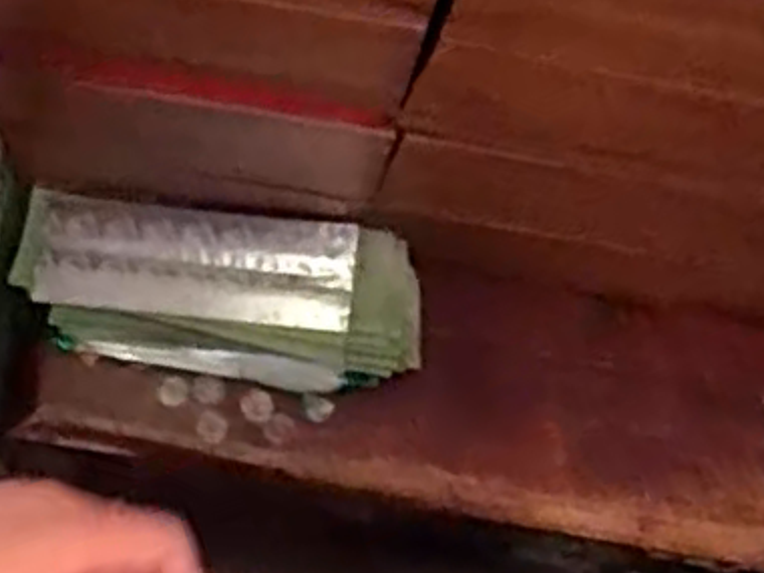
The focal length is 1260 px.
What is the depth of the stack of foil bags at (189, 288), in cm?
88.9
